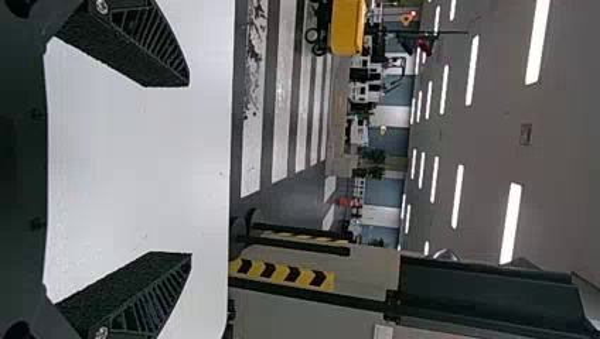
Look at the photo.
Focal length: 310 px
| the point at (494,260) range from camera | 402 cm |
| the point at (279,68)/the point at (296,96) farther from lens | the point at (296,96) |
| depth at the point at (297,141) | 402 cm |
| the point at (569,287) range from camera | 128 cm |
| viewer distance to the point at (302,36) | 380 cm |
| the point at (251,311) depth value | 232 cm |
| estimated 3D distance, the point at (297,141) to the point at (494,260) | 302 cm |
| range the point at (251,311) to the point at (569,287) | 193 cm |
